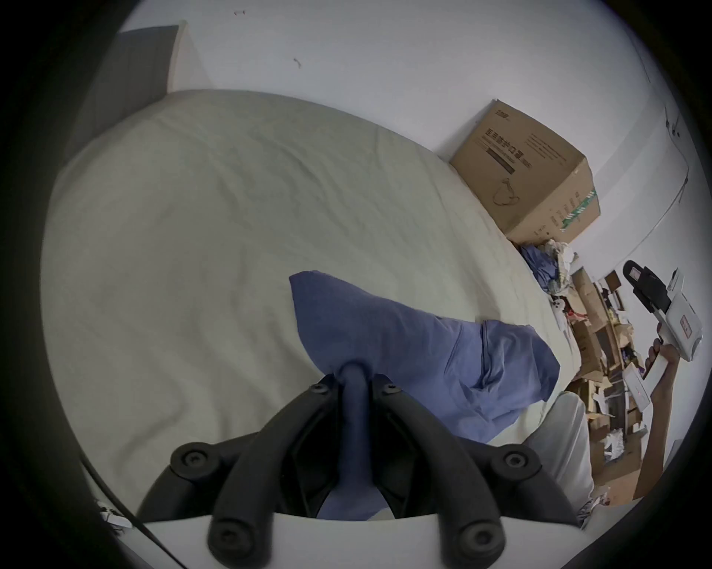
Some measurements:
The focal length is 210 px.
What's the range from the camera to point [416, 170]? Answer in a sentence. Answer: From where the picture was taken, point [416, 170] is about 57.6 centimetres away.
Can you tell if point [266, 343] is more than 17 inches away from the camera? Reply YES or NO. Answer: NO
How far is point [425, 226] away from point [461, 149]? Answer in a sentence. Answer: From point [425, 226] to point [461, 149] it is 93.4 centimetres.
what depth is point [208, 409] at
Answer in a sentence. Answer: The distance from the camera to point [208, 409] is 12.0 centimetres.
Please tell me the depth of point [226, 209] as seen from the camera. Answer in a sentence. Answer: Point [226, 209] has a depth from the camera of 22.1 centimetres.
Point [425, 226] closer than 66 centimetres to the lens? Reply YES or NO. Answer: YES
